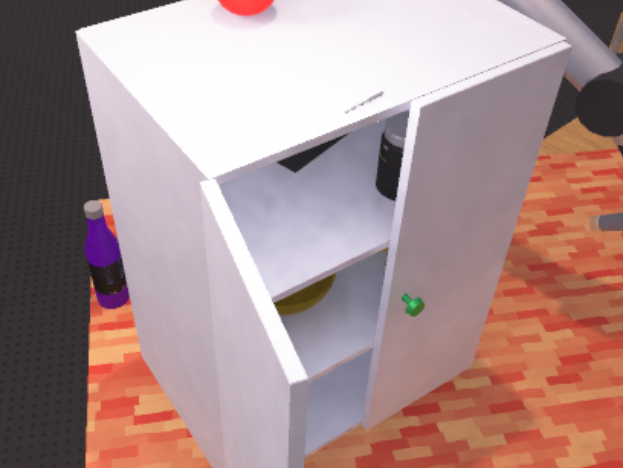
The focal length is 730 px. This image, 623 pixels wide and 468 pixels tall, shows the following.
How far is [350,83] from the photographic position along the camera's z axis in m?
0.788

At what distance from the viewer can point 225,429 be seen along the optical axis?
920 millimetres

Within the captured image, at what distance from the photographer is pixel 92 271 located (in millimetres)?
1297

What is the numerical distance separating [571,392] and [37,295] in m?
1.887

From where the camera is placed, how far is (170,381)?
115.9 cm

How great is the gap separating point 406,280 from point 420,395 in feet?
1.134

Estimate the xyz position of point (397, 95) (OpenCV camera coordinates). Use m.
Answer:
(0.091, -0.145, 0.774)

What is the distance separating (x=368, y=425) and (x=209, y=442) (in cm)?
26.4

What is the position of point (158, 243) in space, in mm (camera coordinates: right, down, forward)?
(-190, 12, 901)

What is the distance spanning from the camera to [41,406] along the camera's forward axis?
2215 millimetres

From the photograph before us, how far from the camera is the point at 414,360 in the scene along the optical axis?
44.73 inches

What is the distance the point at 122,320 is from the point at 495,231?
697 mm

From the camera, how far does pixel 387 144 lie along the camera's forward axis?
3.000 ft

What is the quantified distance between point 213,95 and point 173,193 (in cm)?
11.1

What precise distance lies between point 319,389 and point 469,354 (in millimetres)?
261

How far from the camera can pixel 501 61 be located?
830mm

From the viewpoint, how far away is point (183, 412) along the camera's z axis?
1159 millimetres

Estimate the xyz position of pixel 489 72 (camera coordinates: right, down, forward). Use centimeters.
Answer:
(19.6, -17.7, 81.3)
